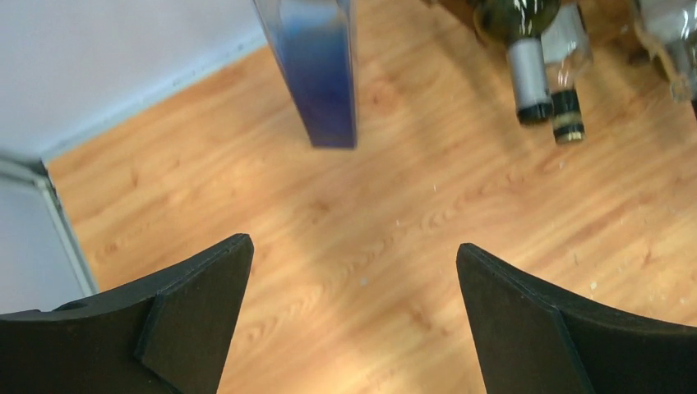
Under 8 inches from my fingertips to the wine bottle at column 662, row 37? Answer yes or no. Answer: No
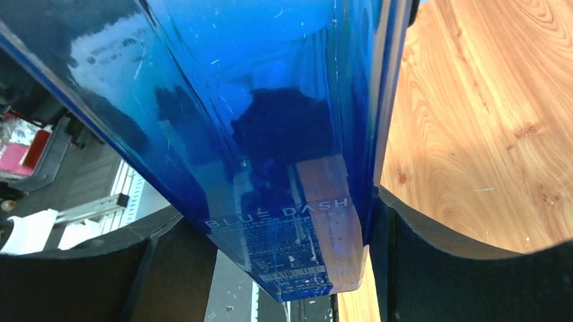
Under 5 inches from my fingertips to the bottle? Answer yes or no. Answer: Yes
